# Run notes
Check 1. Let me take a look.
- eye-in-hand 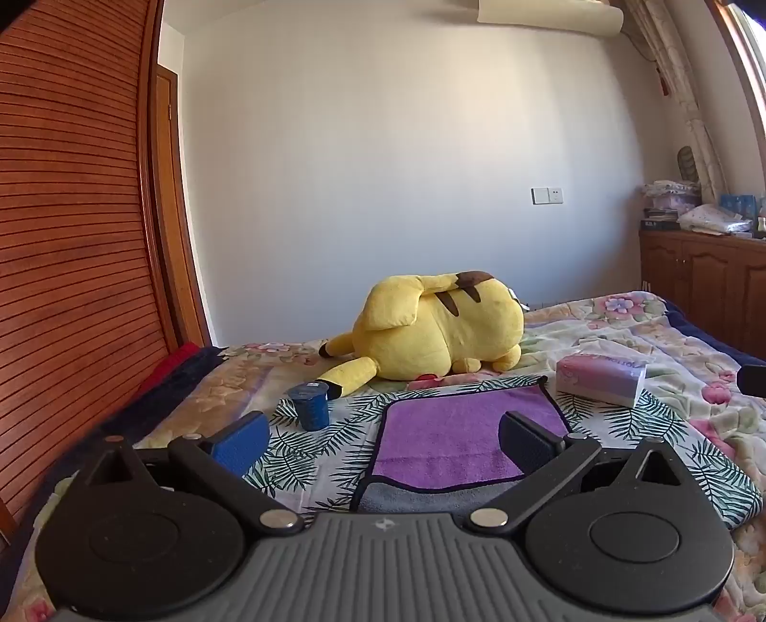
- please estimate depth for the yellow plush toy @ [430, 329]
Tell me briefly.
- Somewhere near 75.9 cm.
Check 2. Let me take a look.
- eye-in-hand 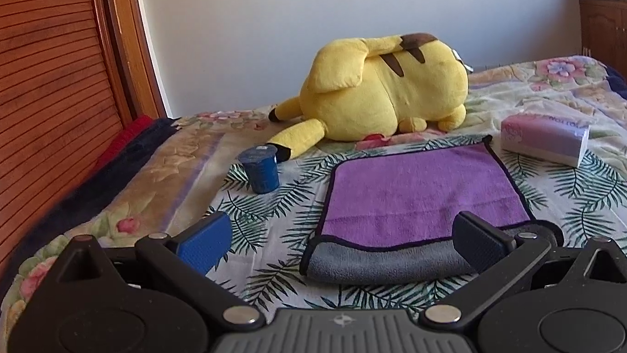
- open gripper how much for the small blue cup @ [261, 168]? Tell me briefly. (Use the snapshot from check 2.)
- roughly 5.9 cm
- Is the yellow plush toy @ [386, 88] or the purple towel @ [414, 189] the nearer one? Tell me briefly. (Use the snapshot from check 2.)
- Pretty sure it's the purple towel.
